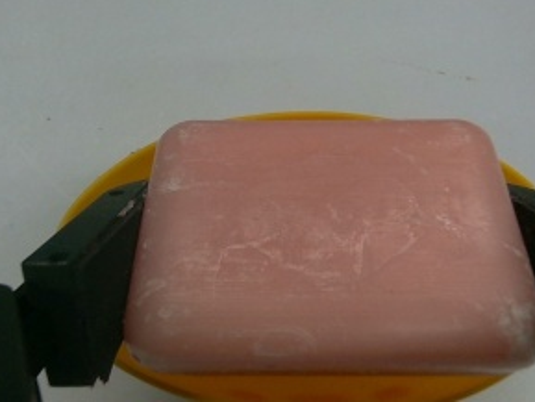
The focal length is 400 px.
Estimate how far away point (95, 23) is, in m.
0.20
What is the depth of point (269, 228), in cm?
6.7
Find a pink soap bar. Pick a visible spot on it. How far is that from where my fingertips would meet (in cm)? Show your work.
Where the fingertips would meet: pixel (315, 206), depth ≈ 11.4 cm
Pink soap bar: pixel (332, 260), depth ≈ 6.5 cm
Forward = object depth − fingertip depth = 6.5 − 11.4 = -4.9 cm
Right of the fingertips ≈ -0.1 cm
Down from the fingertips ≈ 0.5 cm
Distance = √(forward² + right² + down²) = √((-4.9)² + (-0.1)² + 0.5²) = 4.9 cm
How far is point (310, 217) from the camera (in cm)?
6.8
